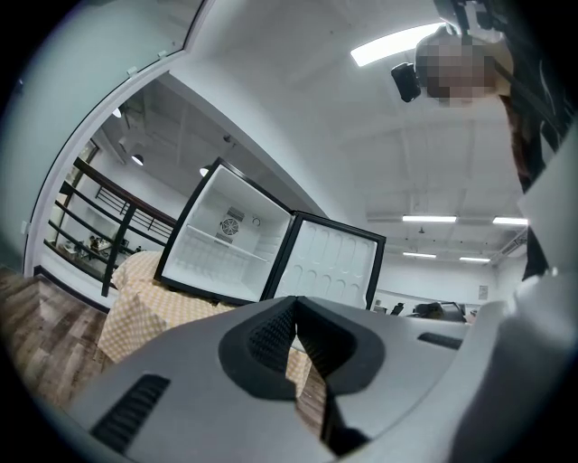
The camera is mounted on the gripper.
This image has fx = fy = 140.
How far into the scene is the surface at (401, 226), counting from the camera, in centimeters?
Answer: 388.5
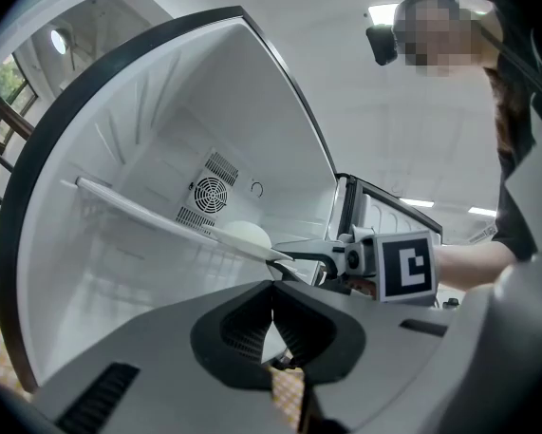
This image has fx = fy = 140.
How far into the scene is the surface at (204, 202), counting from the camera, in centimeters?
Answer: 29.6
